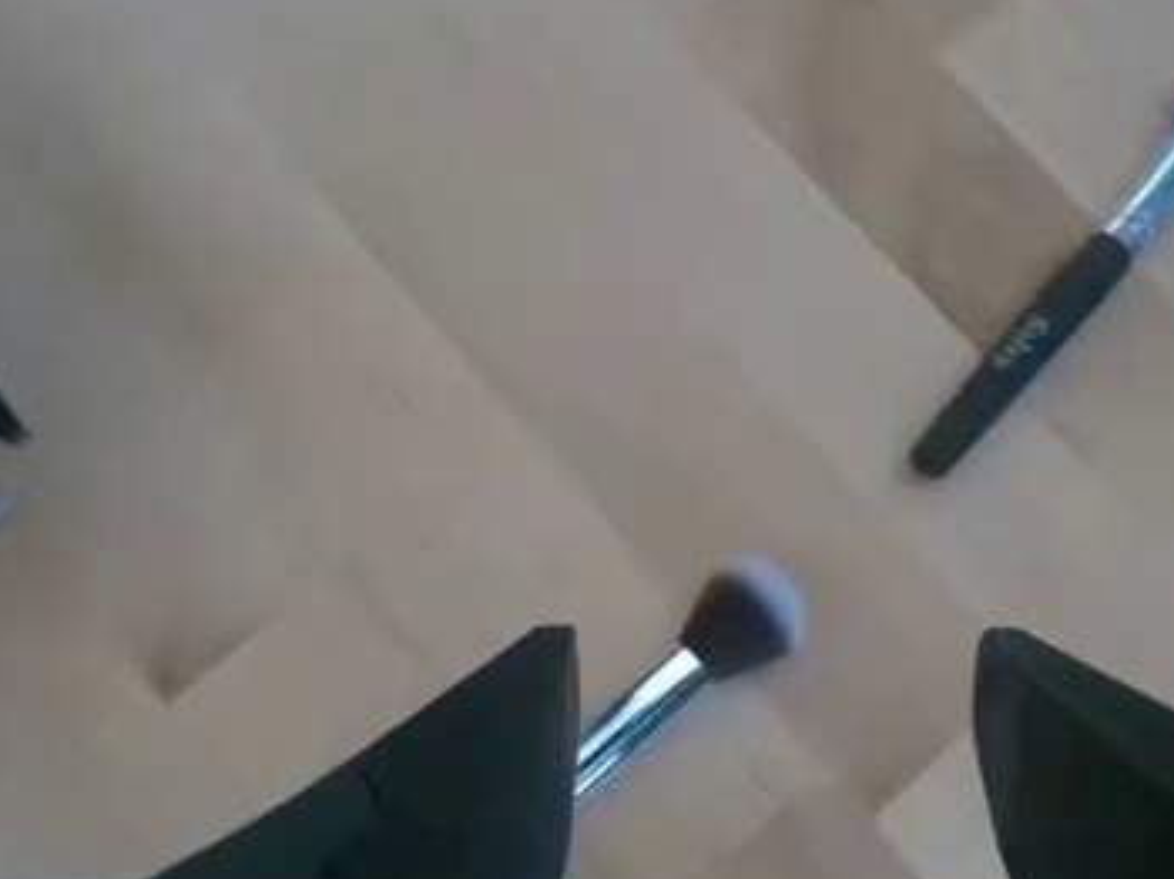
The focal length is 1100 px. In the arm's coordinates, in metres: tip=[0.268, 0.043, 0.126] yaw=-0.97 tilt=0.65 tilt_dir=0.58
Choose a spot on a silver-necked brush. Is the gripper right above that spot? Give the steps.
Silver-necked brush: pixel (696, 662)
Where the gripper would land: (723, 770)
Offset right in the picture ≈ -0.006 m
Offset up in the picture ≈ 0.022 m
Picture right, in the arm's axes = (cos(yaw), sin(yaw)) = (cos(-0.97), sin(-0.97)) = (0.565, -0.825)
Picture up, in the arm's axes = (-sin(yaw), cos(yaw)) = (0.825, 0.565)
Move = offset right · picture right + offset up · picture up = -0.006 · (0.565, -0.825) + 0.022 · (0.825, 0.565) = (0.015, 0.017) m
Goal = tip + move = (0.268, 0.043) + (0.015, 0.017) = (0.283, 0.060) m
Distance to move = √(0.015² + 0.017²) = 0.023 m
Lined up (within 0.02 m)? 0.023 ≥ 0.02, so no
